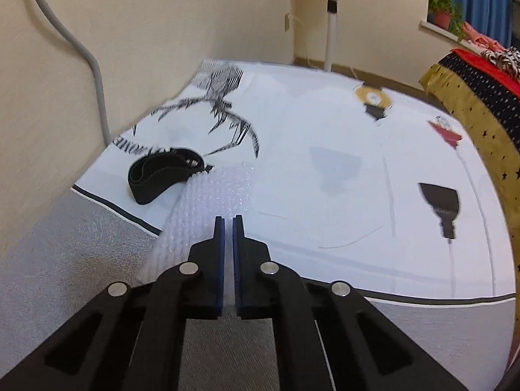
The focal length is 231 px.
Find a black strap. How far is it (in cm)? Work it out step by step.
Position in the image: (157, 181)
Edges: (130, 187), (195, 151)
Size in pixels = √((195 - 130)² + (187 - 151)²) = 74 px
Real size ≈ 6.0 cm
Distance = focal length × real size / size in pixels = 231 × 6.0 / 74 = 18.7 cm
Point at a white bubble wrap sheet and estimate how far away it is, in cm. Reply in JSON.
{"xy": [213, 200], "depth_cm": 17.7}
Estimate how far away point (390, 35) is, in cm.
87.7
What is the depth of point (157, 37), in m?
0.26
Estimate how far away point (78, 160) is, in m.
0.20
